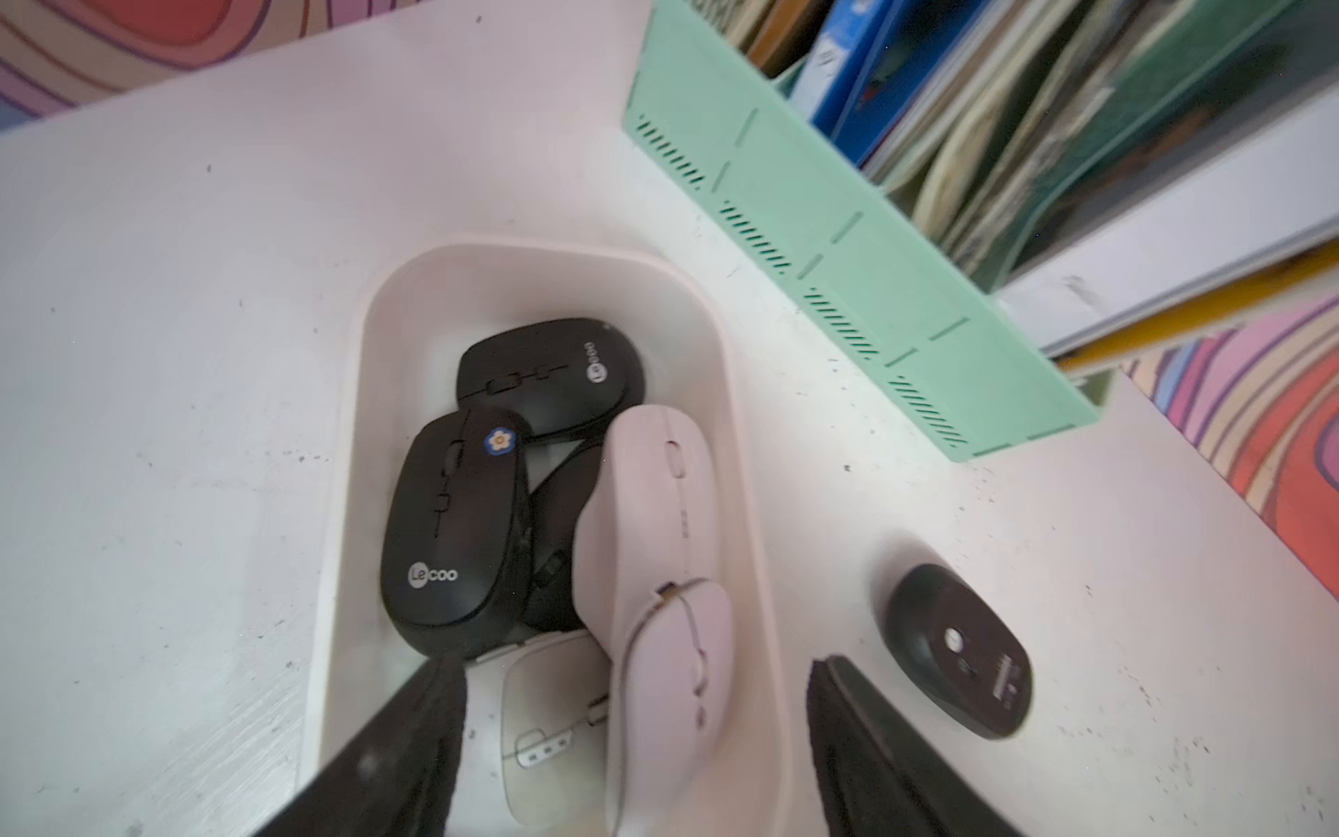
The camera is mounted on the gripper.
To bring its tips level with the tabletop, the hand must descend 15 centimetres.
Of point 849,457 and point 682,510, point 682,510 is higher.
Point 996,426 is 4 centimetres above the tabletop.
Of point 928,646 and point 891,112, point 891,112 is higher.
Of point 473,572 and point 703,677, point 703,677 is higher.
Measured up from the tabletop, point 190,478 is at 0 centimetres.
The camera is 25 centimetres above the tabletop.
